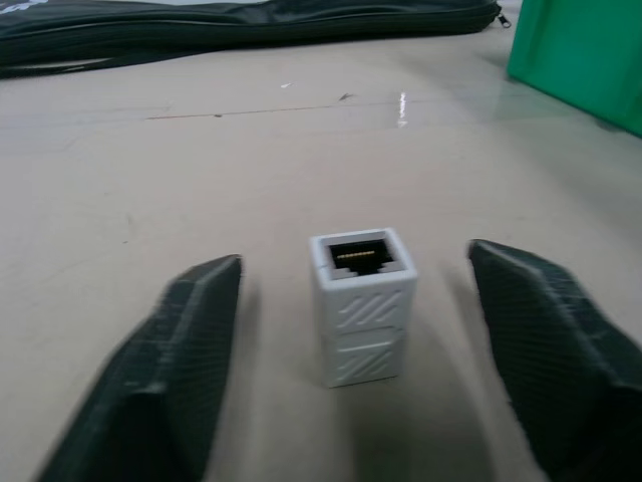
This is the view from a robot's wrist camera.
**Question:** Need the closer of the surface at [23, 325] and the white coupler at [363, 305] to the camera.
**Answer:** The white coupler at [363, 305] is nearer the lens.

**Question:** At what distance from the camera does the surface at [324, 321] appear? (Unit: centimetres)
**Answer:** 8.3 centimetres, roughly.

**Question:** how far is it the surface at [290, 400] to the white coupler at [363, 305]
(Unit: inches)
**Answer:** approx 1.1 inches

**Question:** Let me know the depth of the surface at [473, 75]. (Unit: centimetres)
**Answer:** 27.1 centimetres, roughly.

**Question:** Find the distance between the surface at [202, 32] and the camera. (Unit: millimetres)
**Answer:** 324 millimetres from the camera.

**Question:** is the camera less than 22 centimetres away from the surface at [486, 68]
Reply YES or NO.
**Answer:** NO

